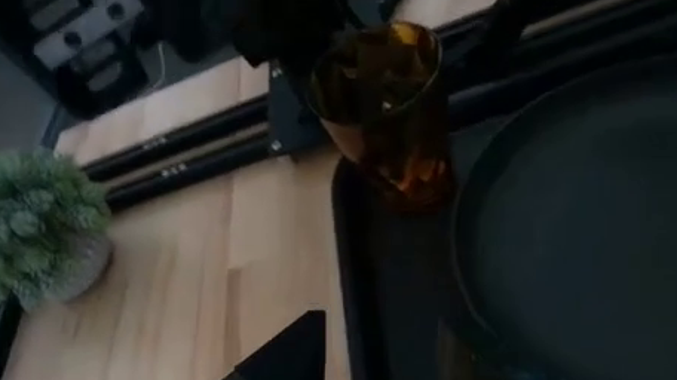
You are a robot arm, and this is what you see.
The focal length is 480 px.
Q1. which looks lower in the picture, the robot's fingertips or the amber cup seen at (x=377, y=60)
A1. the robot's fingertips

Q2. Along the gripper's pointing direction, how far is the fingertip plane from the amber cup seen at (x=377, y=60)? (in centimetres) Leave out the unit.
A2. 25.6

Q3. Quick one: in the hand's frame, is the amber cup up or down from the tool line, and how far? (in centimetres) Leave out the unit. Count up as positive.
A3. 6.9

